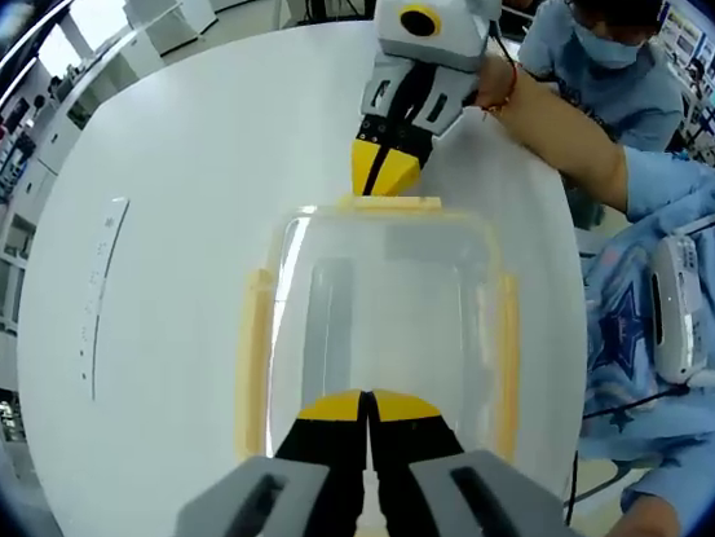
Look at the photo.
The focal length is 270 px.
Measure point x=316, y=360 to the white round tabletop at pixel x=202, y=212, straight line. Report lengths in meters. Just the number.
0.199
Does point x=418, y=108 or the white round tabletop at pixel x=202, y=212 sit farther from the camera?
white round tabletop at pixel x=202, y=212
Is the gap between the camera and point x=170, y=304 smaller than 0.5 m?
yes
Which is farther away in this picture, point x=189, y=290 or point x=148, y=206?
point x=148, y=206
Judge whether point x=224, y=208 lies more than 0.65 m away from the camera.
no
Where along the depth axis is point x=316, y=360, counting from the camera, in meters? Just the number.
0.206
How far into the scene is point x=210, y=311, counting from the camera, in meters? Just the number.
0.226
